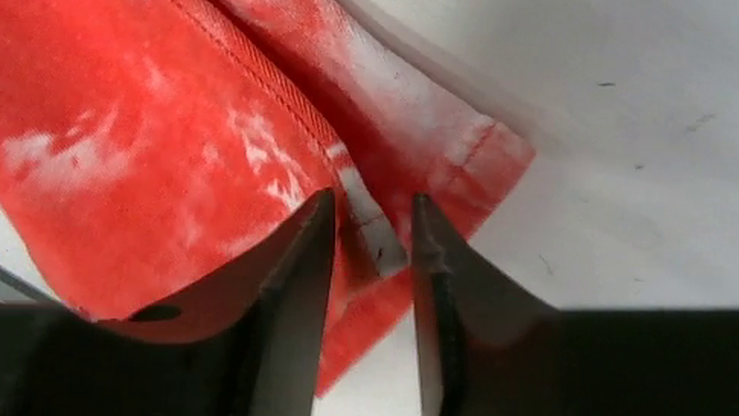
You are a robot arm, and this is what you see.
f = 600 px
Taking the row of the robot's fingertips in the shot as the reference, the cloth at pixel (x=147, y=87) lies above it.
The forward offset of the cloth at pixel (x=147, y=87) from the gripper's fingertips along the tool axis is 0.038 metres.
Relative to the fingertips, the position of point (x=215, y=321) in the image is lower.
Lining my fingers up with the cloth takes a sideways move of 0.066 metres left.
